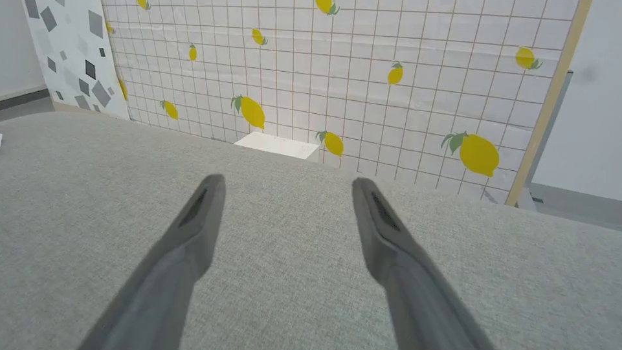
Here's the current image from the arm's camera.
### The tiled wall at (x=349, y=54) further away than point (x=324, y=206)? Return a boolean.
true

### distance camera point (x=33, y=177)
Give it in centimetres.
approx. 26.9 centimetres

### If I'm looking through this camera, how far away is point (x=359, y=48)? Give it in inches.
approx. 28.6 inches

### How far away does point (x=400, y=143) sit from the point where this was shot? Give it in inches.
approx. 31.3 inches

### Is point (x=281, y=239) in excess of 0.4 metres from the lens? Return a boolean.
false

